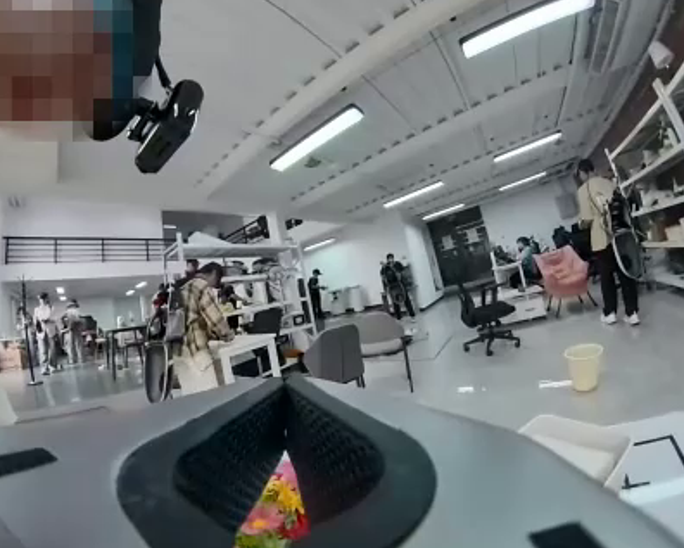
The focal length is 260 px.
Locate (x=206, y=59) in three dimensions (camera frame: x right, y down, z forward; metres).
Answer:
(-0.972, -1.650, 1.430)

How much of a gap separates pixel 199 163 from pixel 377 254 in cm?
352.7

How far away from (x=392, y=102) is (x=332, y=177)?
180.8 cm

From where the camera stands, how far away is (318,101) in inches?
82.36

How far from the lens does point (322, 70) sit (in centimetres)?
192.7

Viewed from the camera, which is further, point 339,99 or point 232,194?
point 232,194

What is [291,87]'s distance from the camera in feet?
6.712

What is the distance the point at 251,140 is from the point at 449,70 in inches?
91.17

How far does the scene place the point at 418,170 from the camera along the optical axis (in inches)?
191.00

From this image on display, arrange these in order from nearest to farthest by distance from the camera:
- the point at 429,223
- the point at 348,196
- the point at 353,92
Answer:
the point at 353,92, the point at 348,196, the point at 429,223

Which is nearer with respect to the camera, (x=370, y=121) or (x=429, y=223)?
(x=370, y=121)

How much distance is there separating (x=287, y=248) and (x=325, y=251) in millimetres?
1264

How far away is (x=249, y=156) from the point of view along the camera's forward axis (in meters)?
2.679

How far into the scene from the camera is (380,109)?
9.066 ft

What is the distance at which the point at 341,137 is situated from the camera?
3.164 m

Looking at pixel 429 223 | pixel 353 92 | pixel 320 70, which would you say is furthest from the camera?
pixel 429 223

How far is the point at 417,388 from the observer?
8.142 ft

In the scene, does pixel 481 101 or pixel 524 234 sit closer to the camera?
pixel 481 101

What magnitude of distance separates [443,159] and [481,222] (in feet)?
5.286

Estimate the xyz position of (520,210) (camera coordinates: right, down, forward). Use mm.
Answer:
(3732, -1223, 4960)

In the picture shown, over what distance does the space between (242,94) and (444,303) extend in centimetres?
558.0

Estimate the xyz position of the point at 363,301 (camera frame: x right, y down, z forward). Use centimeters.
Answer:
(42.6, 54.0, 515.7)

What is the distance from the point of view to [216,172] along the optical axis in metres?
3.025
